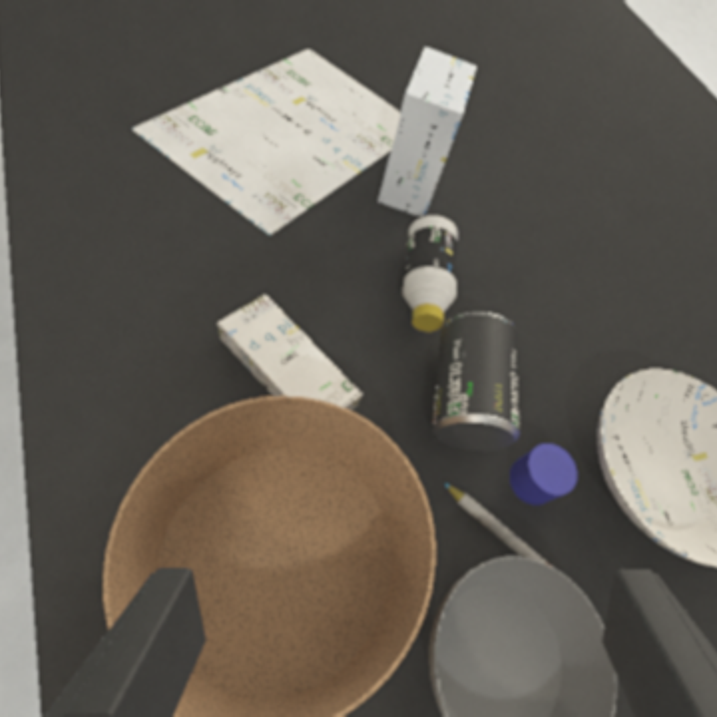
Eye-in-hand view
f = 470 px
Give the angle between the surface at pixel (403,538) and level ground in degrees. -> 87°
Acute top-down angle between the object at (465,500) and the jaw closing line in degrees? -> 38°
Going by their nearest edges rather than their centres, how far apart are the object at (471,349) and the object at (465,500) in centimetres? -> 3.4 cm
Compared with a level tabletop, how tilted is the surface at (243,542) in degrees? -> 0°
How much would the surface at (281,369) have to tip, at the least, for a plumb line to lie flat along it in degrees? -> 89°
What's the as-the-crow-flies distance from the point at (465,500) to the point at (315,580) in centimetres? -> 13.8 cm
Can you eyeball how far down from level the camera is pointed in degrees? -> 60°
